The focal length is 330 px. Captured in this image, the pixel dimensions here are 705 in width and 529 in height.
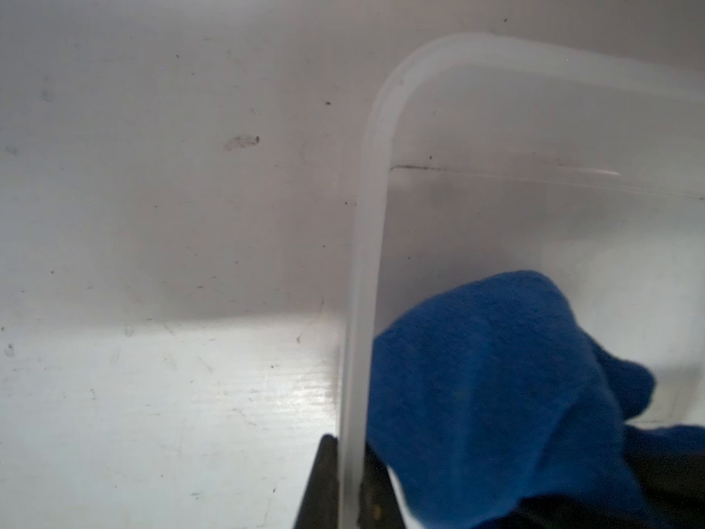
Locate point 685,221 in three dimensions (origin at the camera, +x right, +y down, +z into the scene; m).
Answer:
(0.141, -0.017, 0.147)

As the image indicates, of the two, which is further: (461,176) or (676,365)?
(676,365)

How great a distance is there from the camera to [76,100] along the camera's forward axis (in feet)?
0.363

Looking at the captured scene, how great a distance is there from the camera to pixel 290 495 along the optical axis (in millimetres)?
152

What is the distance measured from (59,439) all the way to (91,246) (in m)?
0.077

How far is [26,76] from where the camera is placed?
10.7 centimetres

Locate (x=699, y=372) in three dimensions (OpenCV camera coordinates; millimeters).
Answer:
(162, 47, 163)

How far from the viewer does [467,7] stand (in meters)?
0.123

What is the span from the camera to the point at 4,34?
10.4 centimetres

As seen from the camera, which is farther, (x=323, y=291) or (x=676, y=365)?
(x=676, y=365)

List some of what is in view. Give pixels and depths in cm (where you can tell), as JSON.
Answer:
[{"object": "bunched blue cloth", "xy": [484, 404]}, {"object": "white table", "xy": [74, 276], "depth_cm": 12.1}, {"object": "lunch box", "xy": [369, 174]}]

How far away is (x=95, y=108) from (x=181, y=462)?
0.135 m

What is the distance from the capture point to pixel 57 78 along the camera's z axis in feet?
0.357

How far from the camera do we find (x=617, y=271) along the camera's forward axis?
14.6 centimetres

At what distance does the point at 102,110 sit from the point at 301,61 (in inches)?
2.84

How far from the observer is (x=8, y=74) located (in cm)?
10.6

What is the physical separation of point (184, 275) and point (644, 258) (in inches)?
7.50

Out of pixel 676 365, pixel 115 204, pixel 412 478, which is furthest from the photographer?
pixel 676 365
